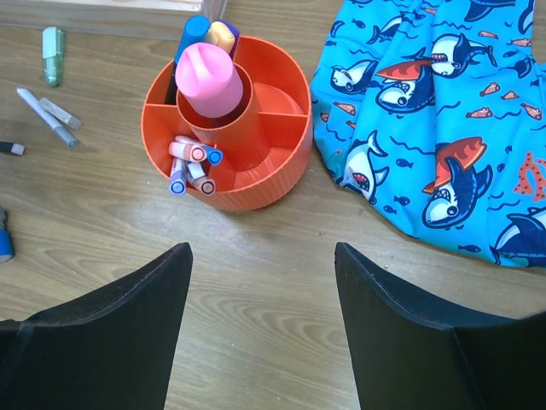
what's the real distance the spot at (x=314, y=63) to the spot at (x=55, y=236)
[centimeters]
Answer: Roughly 36.2 cm
what's the real distance the spot at (x=260, y=174) to the spot at (x=52, y=74)
[centimeters]
Answer: Roughly 32.1 cm
what's the real distance the spot at (x=204, y=284) to the spot at (x=193, y=240)
[centimeters]
Answer: Roughly 4.9 cm
Looking at this photo, what's the depth of the spot at (x=314, y=63) (centimeters)?
Answer: Roughly 39.0 cm
For this image, determine the depth of the spot at (x=52, y=74). [centimeters]
Answer: Roughly 43.0 cm
From where this photo was taken, how far away is the spot at (x=204, y=284) (centimeters)?
Answer: Roughly 34.7 cm
How far away does the spot at (x=222, y=226) sit from the point where this was shot (centimeters)?
Answer: Roughly 35.9 cm
